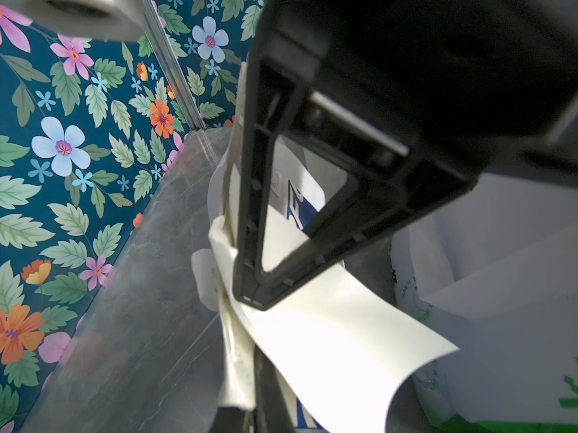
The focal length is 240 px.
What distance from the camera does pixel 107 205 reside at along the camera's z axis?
17.17 inches

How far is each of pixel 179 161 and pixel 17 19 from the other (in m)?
0.348

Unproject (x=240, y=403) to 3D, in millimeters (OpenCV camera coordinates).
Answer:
(-15, 52, 71)

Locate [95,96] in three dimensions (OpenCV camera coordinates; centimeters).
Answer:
(-36.0, -21.1, 40.8)

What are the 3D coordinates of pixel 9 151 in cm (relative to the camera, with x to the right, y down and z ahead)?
(-39.2, -8.7, 29.0)

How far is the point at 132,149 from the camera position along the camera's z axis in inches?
19.33

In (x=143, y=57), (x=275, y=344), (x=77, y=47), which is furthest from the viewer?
(x=143, y=57)

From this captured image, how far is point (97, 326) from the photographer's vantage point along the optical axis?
14.16 inches

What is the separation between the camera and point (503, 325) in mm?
162

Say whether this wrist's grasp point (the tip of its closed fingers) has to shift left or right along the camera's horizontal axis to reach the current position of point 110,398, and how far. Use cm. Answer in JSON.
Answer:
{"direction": "left", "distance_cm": 22.7}

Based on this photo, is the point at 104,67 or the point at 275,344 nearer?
the point at 275,344

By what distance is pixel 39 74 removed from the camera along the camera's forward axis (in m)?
0.321

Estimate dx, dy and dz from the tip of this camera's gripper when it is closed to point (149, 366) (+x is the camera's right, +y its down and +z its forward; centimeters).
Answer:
(-18.2, 14.5, 22.0)

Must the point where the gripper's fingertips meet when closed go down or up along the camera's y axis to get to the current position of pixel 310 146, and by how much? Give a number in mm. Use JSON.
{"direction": "up", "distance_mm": 66}

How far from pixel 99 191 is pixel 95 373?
0.291 meters

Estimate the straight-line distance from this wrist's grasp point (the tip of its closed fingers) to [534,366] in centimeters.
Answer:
14.9

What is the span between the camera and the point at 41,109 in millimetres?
325

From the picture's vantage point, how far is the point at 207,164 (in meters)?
0.574

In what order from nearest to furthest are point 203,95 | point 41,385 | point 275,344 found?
1. point 275,344
2. point 41,385
3. point 203,95

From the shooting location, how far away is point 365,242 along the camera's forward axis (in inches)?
2.64

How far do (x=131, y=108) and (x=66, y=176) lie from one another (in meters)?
0.203

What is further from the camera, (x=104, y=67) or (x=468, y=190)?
(x=104, y=67)

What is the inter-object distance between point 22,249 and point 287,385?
0.449m

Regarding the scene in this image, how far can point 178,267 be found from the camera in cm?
40.3

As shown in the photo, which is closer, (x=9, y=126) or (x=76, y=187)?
(x=9, y=126)

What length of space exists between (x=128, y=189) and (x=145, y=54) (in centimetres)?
29.5

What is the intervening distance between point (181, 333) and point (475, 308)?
13.29 inches
